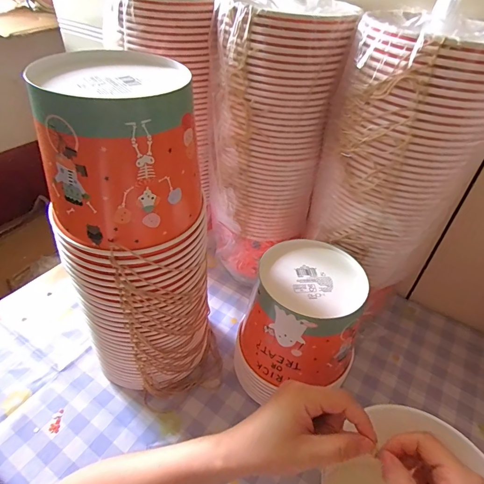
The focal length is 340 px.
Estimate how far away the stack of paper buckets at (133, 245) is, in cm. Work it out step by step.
Opposite edges: (104, 51), (139, 389)
Physical span ≈ 39.2 cm
Apparent span = sqrt((139 - 104)^2 + (389 - 51)^2) = 340 px
Distance = focal length * physical span / apparent span = 340 * 39.2 / 340 = 39.2 cm
